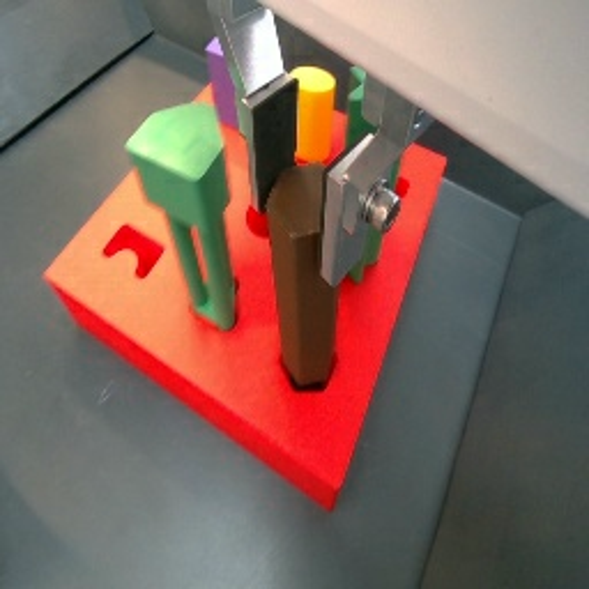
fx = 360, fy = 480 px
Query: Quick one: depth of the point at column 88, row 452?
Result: ~24.8cm
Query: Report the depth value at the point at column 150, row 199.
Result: ~17.0cm
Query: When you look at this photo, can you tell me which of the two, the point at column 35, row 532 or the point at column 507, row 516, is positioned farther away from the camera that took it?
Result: The point at column 35, row 532
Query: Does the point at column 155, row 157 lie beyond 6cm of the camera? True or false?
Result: True
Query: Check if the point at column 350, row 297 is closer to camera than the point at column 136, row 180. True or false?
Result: True
